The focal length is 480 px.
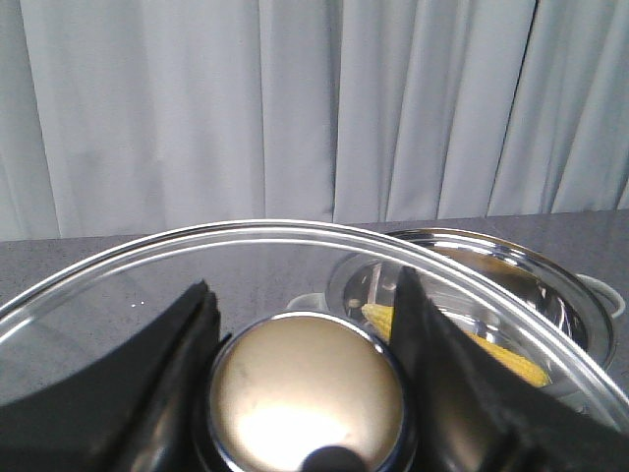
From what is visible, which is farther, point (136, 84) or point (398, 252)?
point (136, 84)

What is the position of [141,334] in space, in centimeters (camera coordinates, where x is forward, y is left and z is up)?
(9.0, 3.2, -2.2)

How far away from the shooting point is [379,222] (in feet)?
2.762

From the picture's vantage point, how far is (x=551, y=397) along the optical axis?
0.250 ft

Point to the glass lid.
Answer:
[119,296]

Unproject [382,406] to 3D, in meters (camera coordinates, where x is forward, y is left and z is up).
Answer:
(0.093, -0.013, -0.037)

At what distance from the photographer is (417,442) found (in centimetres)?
9.4

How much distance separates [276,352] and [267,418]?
15mm

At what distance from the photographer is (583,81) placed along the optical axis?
79.7 centimetres

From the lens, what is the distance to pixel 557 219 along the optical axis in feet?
2.857

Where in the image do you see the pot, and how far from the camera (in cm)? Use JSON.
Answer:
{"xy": [590, 315], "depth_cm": 40.5}

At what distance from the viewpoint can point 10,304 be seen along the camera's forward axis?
0.169m

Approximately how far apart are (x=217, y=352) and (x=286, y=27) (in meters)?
0.635

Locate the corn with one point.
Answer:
(378, 317)

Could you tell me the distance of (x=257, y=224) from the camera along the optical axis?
227mm

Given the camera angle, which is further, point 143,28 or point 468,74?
point 468,74

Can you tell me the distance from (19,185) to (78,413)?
758 mm

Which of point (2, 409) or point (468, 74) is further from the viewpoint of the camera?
point (468, 74)

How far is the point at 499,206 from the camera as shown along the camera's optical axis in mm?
875

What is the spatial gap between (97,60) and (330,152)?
35.5cm
